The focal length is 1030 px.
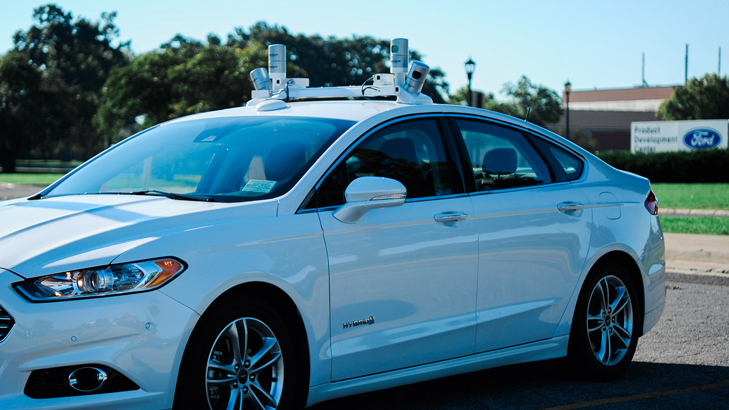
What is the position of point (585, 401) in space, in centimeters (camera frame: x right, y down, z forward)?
(128, 113, 599)

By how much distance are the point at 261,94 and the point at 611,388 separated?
2880 millimetres

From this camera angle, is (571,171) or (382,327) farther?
(571,171)

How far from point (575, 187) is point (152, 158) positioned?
105 inches

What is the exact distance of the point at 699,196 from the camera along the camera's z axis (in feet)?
103

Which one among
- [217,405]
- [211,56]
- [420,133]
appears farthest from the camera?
[211,56]

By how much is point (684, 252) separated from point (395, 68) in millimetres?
8653

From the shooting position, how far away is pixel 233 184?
17.0ft

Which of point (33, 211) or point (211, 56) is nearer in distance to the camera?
point (33, 211)

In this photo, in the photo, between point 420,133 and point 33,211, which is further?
point 420,133

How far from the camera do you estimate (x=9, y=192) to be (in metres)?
35.2

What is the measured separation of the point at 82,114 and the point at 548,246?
230 ft

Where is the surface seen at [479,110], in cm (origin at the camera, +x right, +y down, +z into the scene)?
(70, -58, 634)

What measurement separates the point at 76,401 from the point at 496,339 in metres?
2.57

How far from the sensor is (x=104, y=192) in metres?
5.49

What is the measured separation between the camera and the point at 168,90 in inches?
2314

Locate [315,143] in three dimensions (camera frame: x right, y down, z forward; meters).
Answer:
(-0.25, -0.32, 5.36)

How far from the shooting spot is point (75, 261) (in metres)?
4.24

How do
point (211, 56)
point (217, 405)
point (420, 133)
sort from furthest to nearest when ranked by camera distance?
point (211, 56)
point (420, 133)
point (217, 405)

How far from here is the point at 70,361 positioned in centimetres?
417

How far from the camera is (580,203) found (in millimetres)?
6451

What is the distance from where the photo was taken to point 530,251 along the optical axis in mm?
6070

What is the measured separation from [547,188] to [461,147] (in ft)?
2.41
